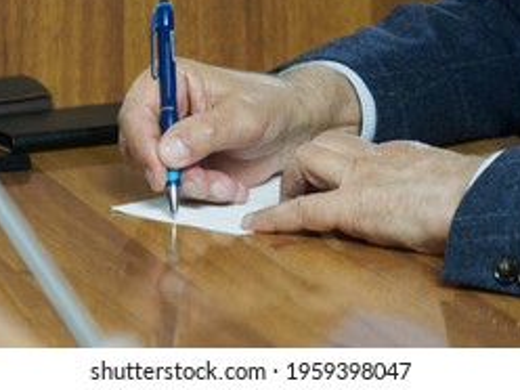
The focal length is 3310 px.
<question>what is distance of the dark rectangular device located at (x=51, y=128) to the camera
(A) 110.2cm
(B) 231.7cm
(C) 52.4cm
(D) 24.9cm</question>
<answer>B</answer>
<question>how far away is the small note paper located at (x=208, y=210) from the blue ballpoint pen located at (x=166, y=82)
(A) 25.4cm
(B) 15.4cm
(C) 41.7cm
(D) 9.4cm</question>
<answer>D</answer>
